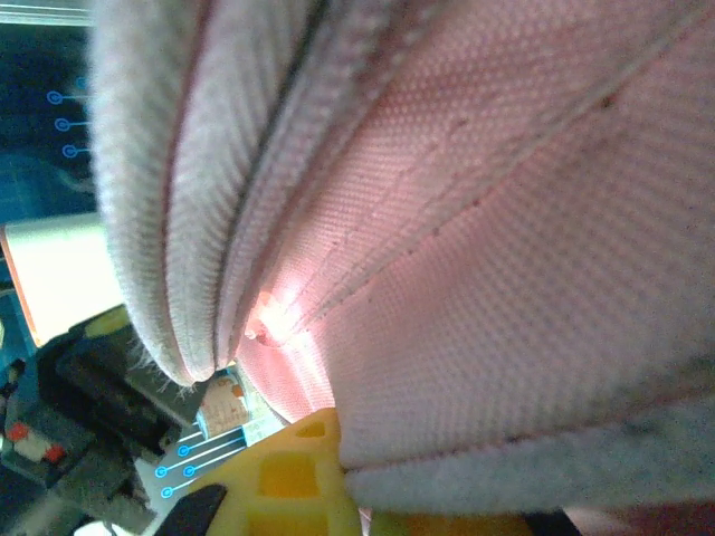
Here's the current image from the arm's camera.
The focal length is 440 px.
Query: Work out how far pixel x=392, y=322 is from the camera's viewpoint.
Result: 74 millimeters
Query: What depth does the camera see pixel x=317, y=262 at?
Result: 88 millimeters
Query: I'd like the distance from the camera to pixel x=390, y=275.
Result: 75 millimeters
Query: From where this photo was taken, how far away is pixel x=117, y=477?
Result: 171 millimeters
